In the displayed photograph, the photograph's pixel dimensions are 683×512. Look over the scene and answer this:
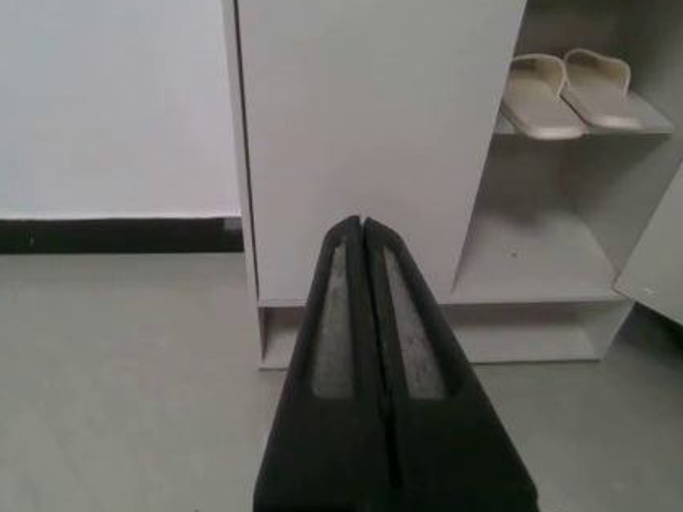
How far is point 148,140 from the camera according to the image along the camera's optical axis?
84.6 centimetres

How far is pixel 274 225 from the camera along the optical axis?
0.606 m

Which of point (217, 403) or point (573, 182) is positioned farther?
point (573, 182)

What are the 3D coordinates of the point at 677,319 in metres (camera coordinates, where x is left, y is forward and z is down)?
(-0.442, 0.723, 0.084)

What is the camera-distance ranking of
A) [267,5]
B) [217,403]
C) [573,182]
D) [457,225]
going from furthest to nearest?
1. [573,182]
2. [217,403]
3. [457,225]
4. [267,5]

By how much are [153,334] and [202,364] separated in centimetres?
10.4

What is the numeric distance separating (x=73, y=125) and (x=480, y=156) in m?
0.625

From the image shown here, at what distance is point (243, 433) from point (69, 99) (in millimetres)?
562

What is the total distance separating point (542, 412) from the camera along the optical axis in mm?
796

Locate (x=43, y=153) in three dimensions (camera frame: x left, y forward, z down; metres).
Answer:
(0.485, 0.843, -0.166)

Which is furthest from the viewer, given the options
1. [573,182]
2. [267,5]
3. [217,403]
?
[573,182]

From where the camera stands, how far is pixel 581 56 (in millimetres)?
717

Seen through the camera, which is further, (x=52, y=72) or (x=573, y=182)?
(x=573, y=182)

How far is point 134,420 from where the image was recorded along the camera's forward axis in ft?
2.445

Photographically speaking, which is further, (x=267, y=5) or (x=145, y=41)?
(x=145, y=41)

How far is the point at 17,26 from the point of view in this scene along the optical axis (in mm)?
723

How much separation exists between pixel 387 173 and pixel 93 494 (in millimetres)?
559

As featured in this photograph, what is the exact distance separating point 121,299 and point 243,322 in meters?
0.217

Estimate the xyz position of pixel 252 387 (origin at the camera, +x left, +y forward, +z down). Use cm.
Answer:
(13.4, 79.2, 19.7)

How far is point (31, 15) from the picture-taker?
71.6cm

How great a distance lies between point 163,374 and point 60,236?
1.116 feet

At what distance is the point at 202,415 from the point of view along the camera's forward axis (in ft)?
2.483

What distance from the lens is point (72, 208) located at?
2.989 ft
